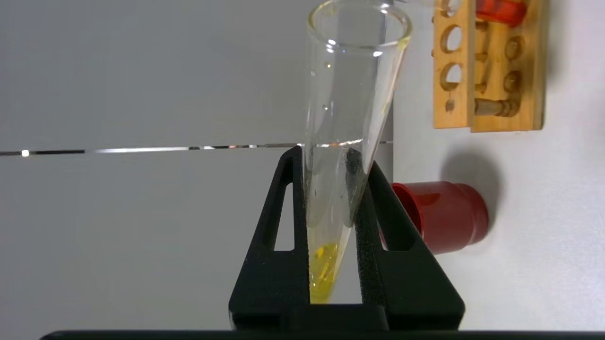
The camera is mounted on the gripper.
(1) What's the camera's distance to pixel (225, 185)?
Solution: approximately 408 mm
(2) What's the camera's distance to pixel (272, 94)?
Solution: approximately 415 mm
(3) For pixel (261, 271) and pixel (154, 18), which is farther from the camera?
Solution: pixel (154, 18)
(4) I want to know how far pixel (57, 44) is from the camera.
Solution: approximately 334 mm
